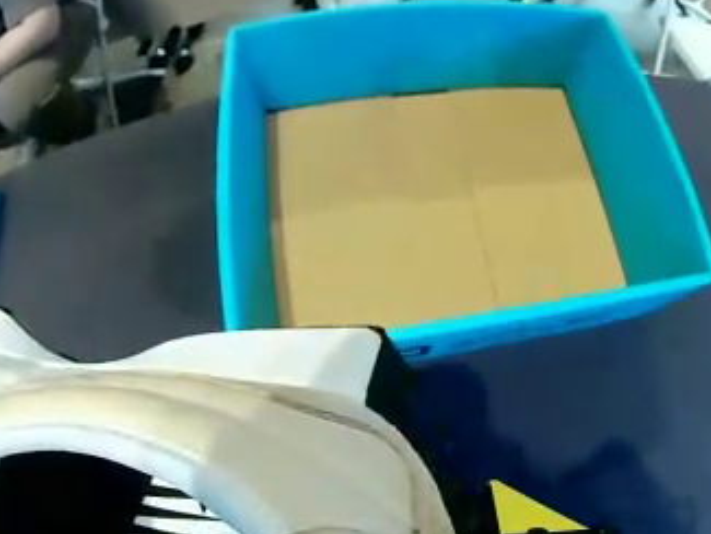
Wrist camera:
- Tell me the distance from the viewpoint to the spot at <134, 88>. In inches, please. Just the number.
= 57.2
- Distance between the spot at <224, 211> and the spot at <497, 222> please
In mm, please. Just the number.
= 270
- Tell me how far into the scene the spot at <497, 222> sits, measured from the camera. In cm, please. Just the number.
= 44.8
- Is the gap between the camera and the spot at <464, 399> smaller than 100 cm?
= yes
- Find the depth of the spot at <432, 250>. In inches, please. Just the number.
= 17.4
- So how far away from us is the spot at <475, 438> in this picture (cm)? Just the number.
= 38.8
